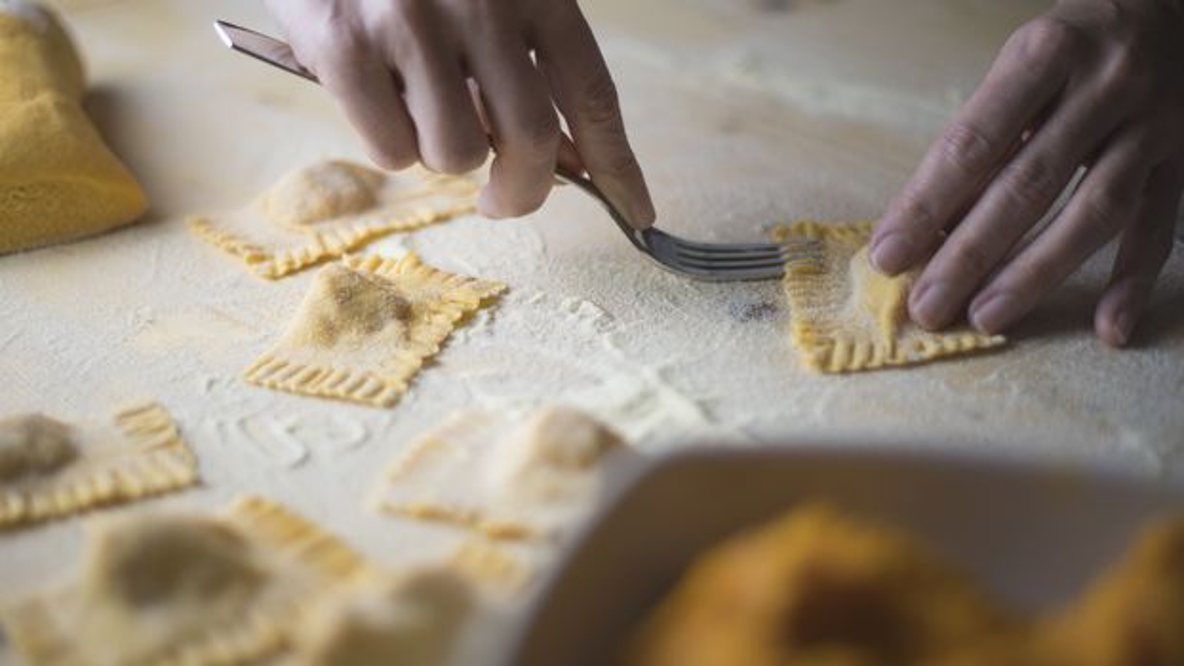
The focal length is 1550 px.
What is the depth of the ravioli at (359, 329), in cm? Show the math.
Edge pixels: (246, 380), (505, 286)
Real span ≈ 8.9 cm
Span in pixels = sqrt((505 - 246)^2 + (380 - 286)^2) = 276 px
Distance = focal length * real span / span in pixels = 1550 * 8.9 / 276 = 50.0 cm
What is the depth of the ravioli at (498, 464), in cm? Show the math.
Edge pixels: (389, 469), (625, 446)
Real span ≈ 6.7 cm
Span in pixels = sqrt((625 - 389)^2 + (469 - 446)^2) = 237 px
Distance = focal length * real span / span in pixels = 1550 * 6.7 / 237 = 43.8 cm
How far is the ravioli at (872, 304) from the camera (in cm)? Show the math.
Edge pixels: (791, 337), (1007, 339)
Real span ≈ 7.1 cm
Span in pixels = sqrt((1007 - 791)^2 + (339 - 337)^2) = 216 px
Distance = focal length * real span / span in pixels = 1550 * 7.1 / 216 = 50.9 cm
